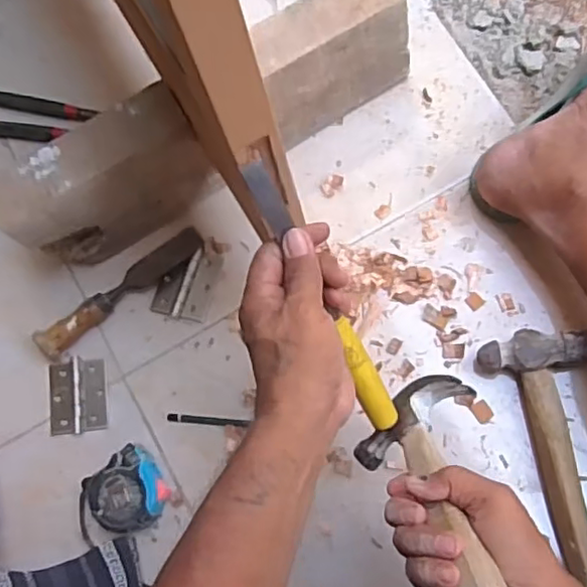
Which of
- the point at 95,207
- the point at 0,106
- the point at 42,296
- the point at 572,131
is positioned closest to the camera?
the point at 572,131

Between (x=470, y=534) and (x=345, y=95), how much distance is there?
48.7 centimetres

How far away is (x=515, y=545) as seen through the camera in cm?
37.3

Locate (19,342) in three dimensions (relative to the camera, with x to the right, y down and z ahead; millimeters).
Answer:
(-279, 56, 699)

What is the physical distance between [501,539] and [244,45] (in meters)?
0.331

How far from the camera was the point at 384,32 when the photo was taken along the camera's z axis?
64.8 centimetres

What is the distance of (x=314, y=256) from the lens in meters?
0.442

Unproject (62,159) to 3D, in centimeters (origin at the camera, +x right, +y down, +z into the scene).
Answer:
(-20.6, -11.8, 63.4)

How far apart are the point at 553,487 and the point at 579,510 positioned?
3.1 cm

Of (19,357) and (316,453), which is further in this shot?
(19,357)

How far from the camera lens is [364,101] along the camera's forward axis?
28.56 inches

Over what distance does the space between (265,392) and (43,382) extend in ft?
1.213

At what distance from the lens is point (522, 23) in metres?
0.746

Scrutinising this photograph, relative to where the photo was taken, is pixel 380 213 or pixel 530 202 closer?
pixel 530 202

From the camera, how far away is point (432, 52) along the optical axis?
727 mm

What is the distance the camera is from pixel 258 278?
44.2 centimetres

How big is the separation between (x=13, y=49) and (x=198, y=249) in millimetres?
357

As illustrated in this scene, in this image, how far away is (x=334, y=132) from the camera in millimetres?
720

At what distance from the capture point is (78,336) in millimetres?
676

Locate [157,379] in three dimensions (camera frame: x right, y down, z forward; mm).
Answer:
(-136, 92, 667)

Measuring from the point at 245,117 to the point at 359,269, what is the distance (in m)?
0.287

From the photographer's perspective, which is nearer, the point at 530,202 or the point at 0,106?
the point at 530,202

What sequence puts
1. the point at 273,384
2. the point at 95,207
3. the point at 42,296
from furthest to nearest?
the point at 42,296, the point at 95,207, the point at 273,384
